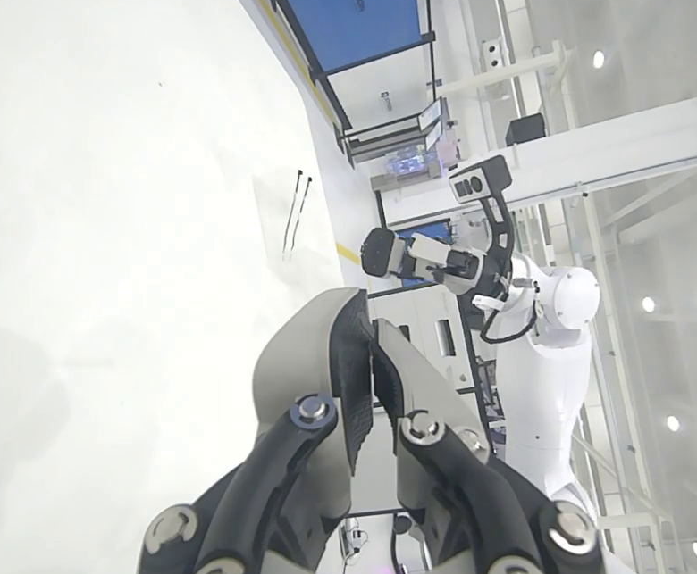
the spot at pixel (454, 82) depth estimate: 3.76 m
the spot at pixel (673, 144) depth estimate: 2.62 m
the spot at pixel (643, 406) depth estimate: 3.90 m
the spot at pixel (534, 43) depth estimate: 4.02 m
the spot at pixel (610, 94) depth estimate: 3.55 m
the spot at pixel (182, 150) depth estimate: 0.32 m
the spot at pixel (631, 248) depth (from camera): 3.80 m
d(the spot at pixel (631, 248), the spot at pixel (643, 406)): 1.61 m
